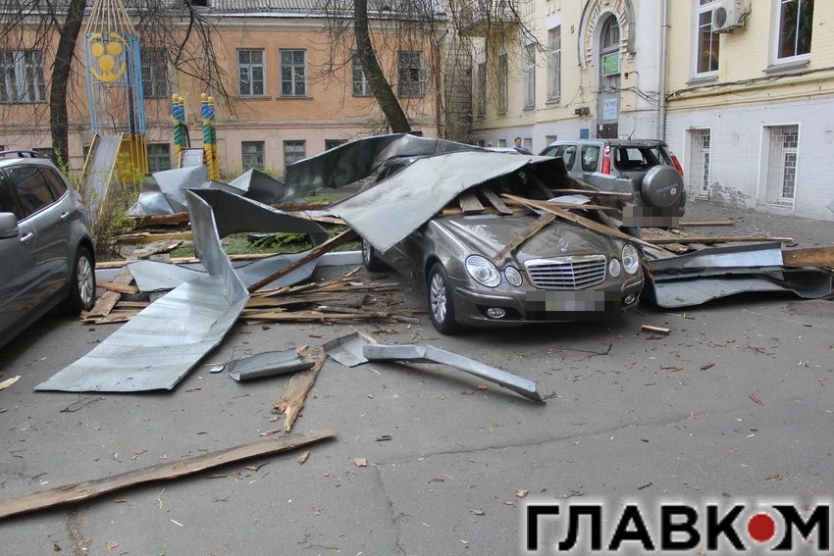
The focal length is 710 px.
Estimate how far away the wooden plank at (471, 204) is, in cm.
767.2
